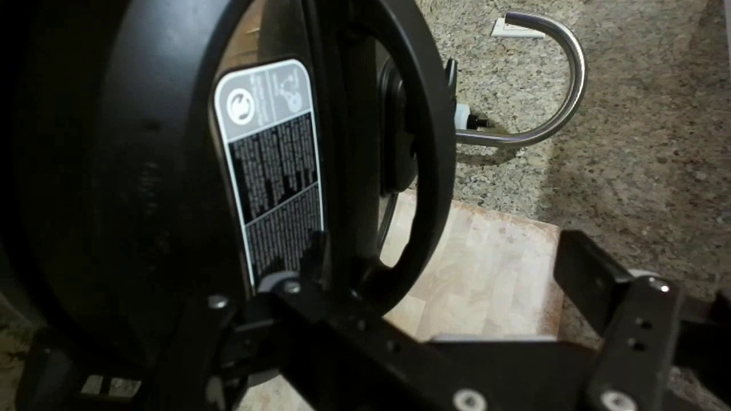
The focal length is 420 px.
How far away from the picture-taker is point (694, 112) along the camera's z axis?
27.07 inches

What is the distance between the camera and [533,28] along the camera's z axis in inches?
25.41

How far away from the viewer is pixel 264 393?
519 mm

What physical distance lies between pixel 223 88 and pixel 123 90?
1.10 inches

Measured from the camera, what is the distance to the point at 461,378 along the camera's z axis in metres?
0.078

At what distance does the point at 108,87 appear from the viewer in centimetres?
11.5

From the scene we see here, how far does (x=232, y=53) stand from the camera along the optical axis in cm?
13.2

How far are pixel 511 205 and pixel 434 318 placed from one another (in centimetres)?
24.5

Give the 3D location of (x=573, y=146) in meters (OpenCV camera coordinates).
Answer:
(0.345, -0.100, 0.706)

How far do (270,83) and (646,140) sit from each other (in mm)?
720

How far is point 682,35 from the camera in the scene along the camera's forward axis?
2.634 feet

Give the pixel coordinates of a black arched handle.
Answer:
(437,148)

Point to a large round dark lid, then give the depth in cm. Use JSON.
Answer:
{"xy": [153, 172], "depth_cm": 12.5}

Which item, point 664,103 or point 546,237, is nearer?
point 546,237

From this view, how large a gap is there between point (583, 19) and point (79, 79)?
3.362ft

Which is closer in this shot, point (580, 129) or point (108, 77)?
point (108, 77)

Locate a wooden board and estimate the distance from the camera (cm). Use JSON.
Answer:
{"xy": [485, 274], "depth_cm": 55.7}

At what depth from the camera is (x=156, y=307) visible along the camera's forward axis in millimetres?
138

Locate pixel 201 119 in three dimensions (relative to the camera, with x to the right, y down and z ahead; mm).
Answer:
(-51, -27, 129)

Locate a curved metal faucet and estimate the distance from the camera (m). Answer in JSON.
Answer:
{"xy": [577, 73], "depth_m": 0.622}

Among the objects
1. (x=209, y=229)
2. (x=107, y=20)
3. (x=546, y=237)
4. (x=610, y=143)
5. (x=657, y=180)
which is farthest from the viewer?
(x=610, y=143)
